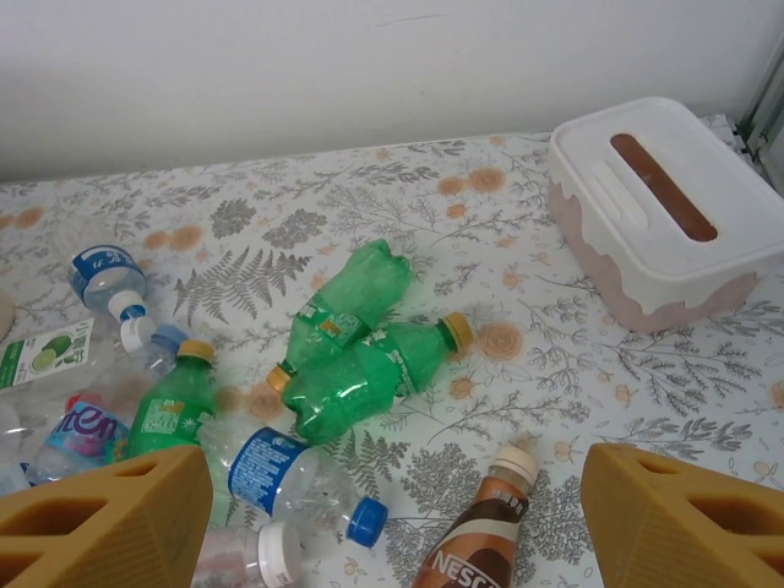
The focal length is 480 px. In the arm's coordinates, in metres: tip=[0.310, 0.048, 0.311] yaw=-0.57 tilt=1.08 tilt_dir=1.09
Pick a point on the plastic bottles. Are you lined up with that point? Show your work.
Plastic bottles: at (355, 368)
Where the gripper would land, going straight down: (468, 578)
Error right in the image ≈ -0.073 m
Error up in the image ≈ 0.144 m
Image right, in the arm's axes = (cos(yaw), sin(yaw)) = (cos(-0.57), sin(-0.57)) = (0.842, -0.540)
Image up, in the arm's axes = (-sin(yaw), cos(yaw)) = (0.540, 0.842)
Move = error right × image right + error up × image up = -0.073 × (0.842, -0.540) + 0.144 × (0.540, 0.842) = (0.016, 0.161) m
Target = tip + move = (0.310, 0.048) + (0.016, 0.161) = (0.326, 0.209) m
Distance to move = √(0.016² + 0.161²) = 0.162 m
Lined up (within 0.02 m)? 0.162 ≥ 0.02, so no
